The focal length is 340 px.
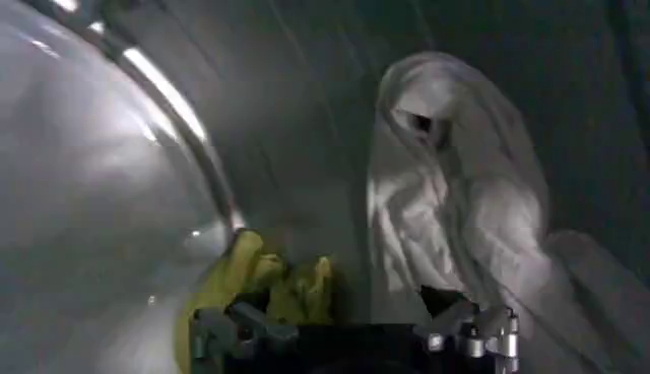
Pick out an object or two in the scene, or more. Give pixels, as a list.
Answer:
- yellow-green cloth [269, 290]
- white-grey cloth [447, 204]

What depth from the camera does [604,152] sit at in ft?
0.870
